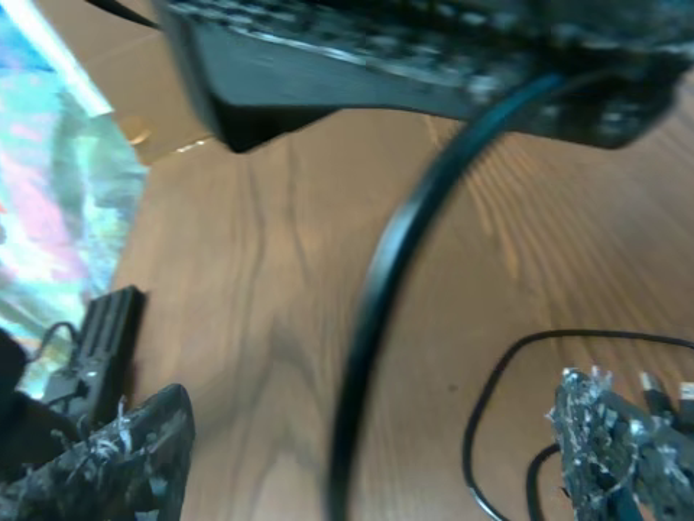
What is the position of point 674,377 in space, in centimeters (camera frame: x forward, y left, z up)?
(29.8, -21.4, -7.6)

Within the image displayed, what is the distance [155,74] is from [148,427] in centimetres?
78.7

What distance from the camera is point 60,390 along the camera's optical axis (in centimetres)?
44.7

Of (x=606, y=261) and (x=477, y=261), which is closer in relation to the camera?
(x=606, y=261)

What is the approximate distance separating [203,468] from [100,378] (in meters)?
0.147

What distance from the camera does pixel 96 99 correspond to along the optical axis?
2.518 ft

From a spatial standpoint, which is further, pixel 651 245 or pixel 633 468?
pixel 651 245

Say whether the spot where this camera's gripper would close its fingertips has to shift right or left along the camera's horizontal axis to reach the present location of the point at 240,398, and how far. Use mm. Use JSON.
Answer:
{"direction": "left", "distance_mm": 95}

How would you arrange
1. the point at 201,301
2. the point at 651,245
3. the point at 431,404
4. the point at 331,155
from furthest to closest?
the point at 331,155, the point at 201,301, the point at 651,245, the point at 431,404

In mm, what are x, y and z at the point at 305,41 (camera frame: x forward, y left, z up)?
(77, 7, 36)

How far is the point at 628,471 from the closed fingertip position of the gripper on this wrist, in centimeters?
4.8

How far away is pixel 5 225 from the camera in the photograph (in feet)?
2.963

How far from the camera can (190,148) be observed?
826mm

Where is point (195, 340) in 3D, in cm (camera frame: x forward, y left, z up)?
(48.0, 15.3, -8.1)

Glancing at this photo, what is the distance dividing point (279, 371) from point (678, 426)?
29.5 cm

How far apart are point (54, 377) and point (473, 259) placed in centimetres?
41.8

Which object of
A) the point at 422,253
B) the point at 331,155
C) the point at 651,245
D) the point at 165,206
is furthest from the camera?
the point at 165,206

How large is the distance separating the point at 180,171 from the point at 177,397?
736mm

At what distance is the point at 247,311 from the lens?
48.5 centimetres

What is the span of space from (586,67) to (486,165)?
0.470 meters

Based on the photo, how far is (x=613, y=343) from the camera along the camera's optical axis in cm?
32.7

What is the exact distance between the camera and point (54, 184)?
861mm

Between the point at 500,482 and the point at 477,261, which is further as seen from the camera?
the point at 477,261

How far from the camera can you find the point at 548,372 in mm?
330

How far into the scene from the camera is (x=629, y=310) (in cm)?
34.0

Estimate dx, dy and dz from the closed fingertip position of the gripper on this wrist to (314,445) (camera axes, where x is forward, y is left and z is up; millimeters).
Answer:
(262, 27, -105)

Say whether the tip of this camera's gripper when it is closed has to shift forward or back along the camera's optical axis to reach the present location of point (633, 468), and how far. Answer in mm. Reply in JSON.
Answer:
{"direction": "back", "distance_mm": 20}
